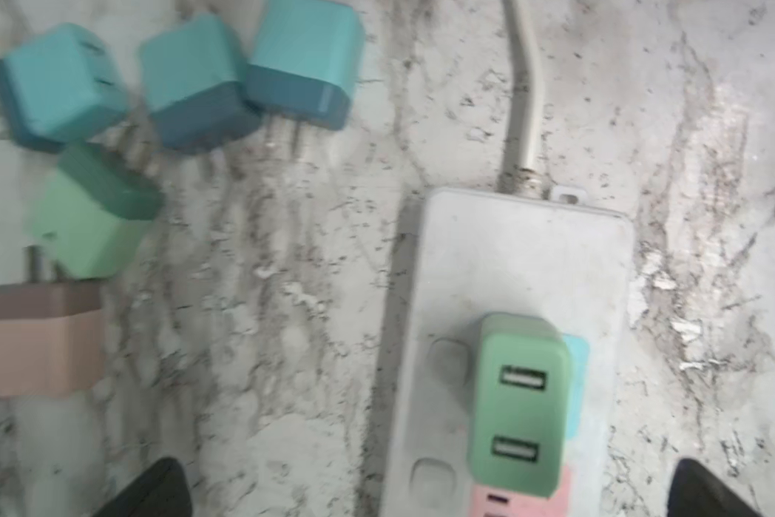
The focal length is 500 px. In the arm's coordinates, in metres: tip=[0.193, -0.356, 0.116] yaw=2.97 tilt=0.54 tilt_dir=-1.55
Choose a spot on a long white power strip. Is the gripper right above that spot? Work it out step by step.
Long white power strip: pixel (511, 254)
Where the gripper would land: (444, 369)
Gap right in the image ≈ 0.025 m
Gap up in the image ≈ 0.039 m
Image right, in the arm's axes = (cos(yaw), sin(yaw)) = (cos(2.97), sin(2.97)) = (-0.985, 0.171)
Image up, in the arm's axes = (-sin(yaw), cos(yaw)) = (-0.171, -0.985)
Move = gap right × image right + gap up × image up = 0.025 × (-0.985, 0.171) + 0.039 × (-0.171, -0.985) = (-0.031, -0.034) m
New position = tip + move = (0.193, -0.356) + (-0.031, -0.034) = (0.162, -0.390) m
Distance to move = √((-0.031)² + (-0.034)²) = 0.046 m
Lined up (within 0.02 m)? 0.046 ≥ 0.02, so no
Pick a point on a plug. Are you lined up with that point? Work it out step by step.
Plug: pixel (526, 362)
Where the gripper would land: (444, 369)
Gap right in the image ≈ 0.025 m
Gap up in the image ≈ 0.012 m
Image right, in the arm's axes = (cos(yaw), sin(yaw)) = (cos(2.97), sin(2.97)) = (-0.985, 0.171)
Image up, in the arm's axes = (-sin(yaw), cos(yaw)) = (-0.171, -0.985)
Move = gap right × image right + gap up × image up = 0.025 × (-0.985, 0.171) + 0.012 × (-0.171, -0.985) = (-0.027, -0.008) m
New position = tip + move = (0.193, -0.356) + (-0.027, -0.008) = (0.166, -0.364) m
Distance to move = √((-0.027)² + (-0.008)²) = 0.028 m
Lined up (within 0.02 m)? 0.028 ≥ 0.02, so no
